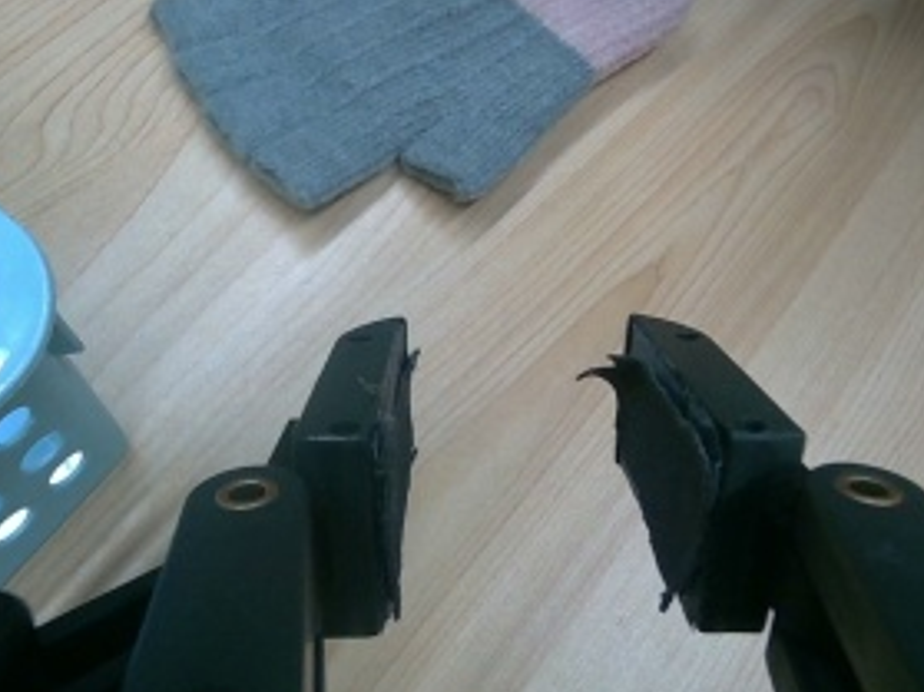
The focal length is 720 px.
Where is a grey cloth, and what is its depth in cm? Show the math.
Pixel: (346, 84)
Endpoints: (200, 100), (574, 100)
Size in pixels = 574 - 200 = 374 px
Real size ≈ 11.3 cm
Depth = focal length * real size / size in pixels = 720 * 11.3 / 374 = 21.8 cm
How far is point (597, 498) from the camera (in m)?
0.19
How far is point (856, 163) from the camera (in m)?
0.25
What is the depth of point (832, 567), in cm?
6.6
